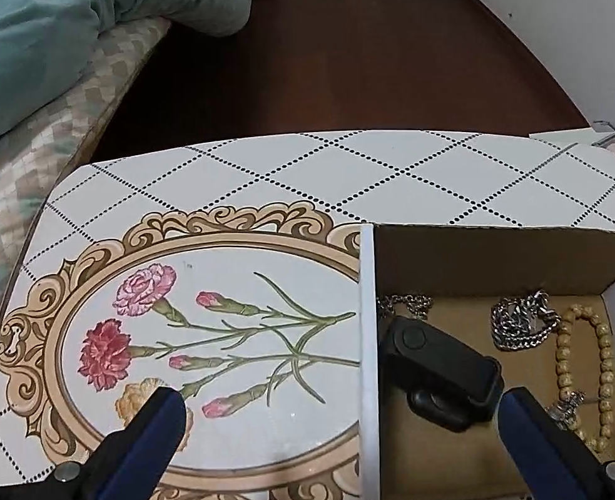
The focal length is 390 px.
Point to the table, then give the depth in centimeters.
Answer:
(400, 166), 28.7 centimeters

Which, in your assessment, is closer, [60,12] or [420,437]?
[420,437]

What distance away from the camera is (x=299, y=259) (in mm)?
248

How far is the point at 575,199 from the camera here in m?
0.258

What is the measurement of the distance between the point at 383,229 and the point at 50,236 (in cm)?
28.5

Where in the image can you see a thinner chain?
(403, 305)

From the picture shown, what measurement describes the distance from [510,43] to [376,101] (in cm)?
72.4

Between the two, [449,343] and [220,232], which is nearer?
[449,343]

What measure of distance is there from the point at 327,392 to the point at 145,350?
117mm

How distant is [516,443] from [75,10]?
1.881 feet

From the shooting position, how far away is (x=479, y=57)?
3.917ft

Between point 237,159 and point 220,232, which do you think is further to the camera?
point 237,159

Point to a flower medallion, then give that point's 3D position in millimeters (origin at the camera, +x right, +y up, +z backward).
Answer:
[212,341], at (-58, -54, -222)

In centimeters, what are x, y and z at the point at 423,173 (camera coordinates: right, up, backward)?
(8.8, 6.0, -28.1)

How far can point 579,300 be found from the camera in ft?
0.681

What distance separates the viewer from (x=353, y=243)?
25.1 centimetres

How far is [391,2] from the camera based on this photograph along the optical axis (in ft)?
4.973

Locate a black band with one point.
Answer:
(437, 376)

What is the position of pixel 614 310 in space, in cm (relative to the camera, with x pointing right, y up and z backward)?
(20.2, -3.6, -19.2)

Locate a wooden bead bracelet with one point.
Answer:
[584, 360]

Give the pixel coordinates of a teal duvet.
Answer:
[24, 41]

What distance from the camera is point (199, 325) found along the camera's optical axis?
0.229m

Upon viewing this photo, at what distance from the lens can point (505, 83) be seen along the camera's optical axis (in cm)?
109.2
